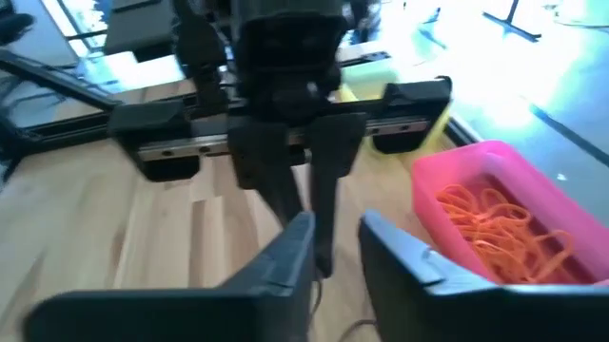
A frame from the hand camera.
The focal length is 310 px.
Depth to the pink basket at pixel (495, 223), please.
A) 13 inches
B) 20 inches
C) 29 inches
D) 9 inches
A

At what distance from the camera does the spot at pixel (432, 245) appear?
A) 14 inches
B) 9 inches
A

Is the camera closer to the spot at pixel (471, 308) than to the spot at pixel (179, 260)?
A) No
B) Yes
B

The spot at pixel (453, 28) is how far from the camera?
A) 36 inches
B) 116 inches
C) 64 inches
B

